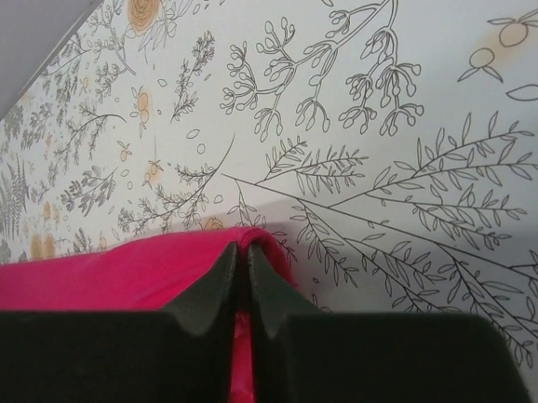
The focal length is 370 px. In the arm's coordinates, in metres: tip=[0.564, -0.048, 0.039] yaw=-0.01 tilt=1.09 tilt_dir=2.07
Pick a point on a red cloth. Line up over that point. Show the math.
Red cloth: pixel (141, 275)
Spot straight below the gripper: (275, 245)
Gap right in the picture ≈ -0.100 m
Gap up in the picture ≈ -0.025 m
Picture right, in the arm's axes = (cos(yaw), sin(yaw)) = (cos(-0.01), sin(-0.01)) = (1.000, -0.010)
Picture up, in the arm's axes = (-sin(yaw), cos(yaw)) = (0.010, 1.000)
Move = gap right × picture right + gap up × picture up = -0.100 × (1.000, -0.010) + (-0.025) × (0.010, 1.000) = (-0.100, -0.024) m
New position = tip + move = (0.564, -0.048) + (-0.100, -0.024) = (0.464, -0.072) m
Distance to move = √((-0.100)² + (-0.024)²) = 0.103 m
Lined up to begin with (within 0.02 m)? 0.103 ≥ 0.02, so no
